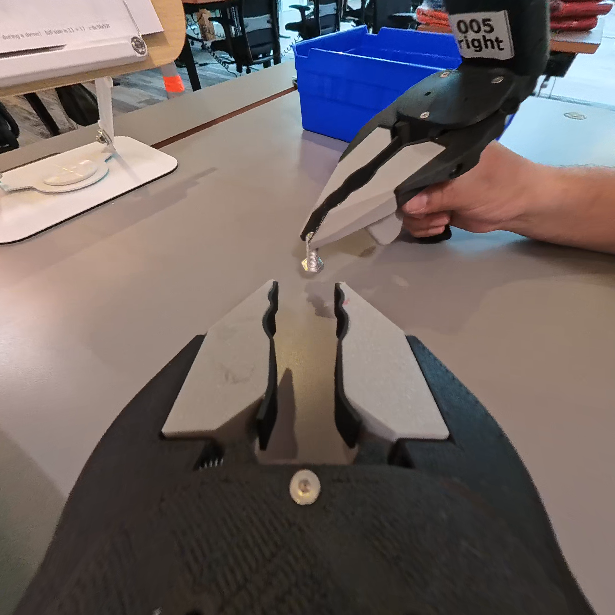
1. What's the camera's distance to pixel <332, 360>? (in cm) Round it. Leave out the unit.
19
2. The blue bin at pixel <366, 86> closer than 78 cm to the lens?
yes
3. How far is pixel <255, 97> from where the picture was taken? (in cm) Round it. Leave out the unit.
54
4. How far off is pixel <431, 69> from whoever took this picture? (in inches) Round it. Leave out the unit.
11
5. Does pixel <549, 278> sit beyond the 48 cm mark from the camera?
no
